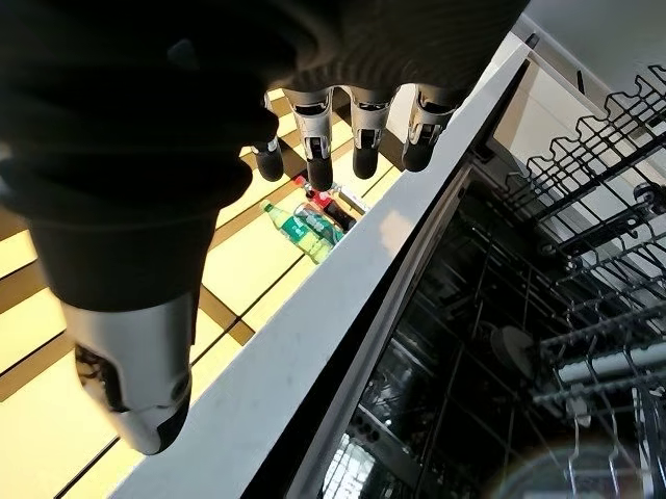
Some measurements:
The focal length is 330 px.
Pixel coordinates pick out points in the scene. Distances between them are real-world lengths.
Q: what is distance between point (288,63) and point (158,281)
A: Just about 2.0 inches.
Q: Compute the norm of the vector from point (152,255) to point (157,341).
A: Estimated: 0.9 inches.
Q: Point (152,255) is how far from the camera?
A: Depth: 2.5 inches.
